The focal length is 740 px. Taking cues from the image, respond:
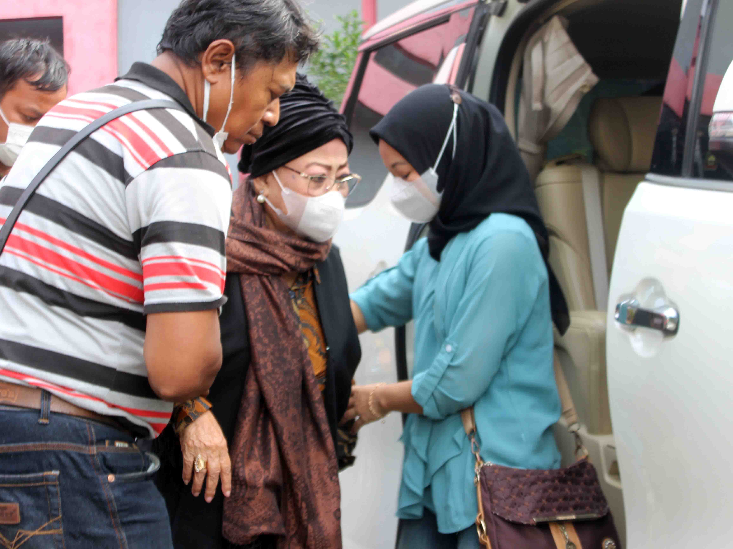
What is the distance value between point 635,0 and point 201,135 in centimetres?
156

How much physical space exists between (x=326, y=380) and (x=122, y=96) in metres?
0.95

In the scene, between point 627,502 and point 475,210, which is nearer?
point 627,502

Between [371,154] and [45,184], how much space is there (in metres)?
1.87

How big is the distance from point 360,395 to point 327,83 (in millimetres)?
3697

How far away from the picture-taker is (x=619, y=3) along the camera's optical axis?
2264 mm

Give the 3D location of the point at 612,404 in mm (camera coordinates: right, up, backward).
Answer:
(496, -262, -1495)

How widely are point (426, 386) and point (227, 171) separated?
82 centimetres

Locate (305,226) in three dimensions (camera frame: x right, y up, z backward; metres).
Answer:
(-0.17, 0.13, -2.04)

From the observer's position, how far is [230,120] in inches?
57.0

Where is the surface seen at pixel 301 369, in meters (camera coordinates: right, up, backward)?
(-0.16, -0.24, -1.87)

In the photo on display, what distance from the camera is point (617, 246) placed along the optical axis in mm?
1488

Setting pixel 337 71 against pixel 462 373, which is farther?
pixel 337 71

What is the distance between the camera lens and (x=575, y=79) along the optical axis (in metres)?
2.34

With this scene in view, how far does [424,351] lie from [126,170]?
1.04 meters

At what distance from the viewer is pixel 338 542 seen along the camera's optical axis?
1.90 metres

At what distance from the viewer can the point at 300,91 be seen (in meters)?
2.11

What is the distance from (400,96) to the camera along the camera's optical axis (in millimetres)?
2840

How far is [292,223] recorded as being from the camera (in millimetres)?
2058

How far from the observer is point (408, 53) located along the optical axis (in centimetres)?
283

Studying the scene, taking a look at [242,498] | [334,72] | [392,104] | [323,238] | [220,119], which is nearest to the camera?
[220,119]

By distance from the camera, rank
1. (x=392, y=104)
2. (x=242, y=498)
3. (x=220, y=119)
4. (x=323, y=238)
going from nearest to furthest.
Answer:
(x=220, y=119) < (x=242, y=498) < (x=323, y=238) < (x=392, y=104)

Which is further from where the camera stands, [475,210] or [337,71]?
[337,71]
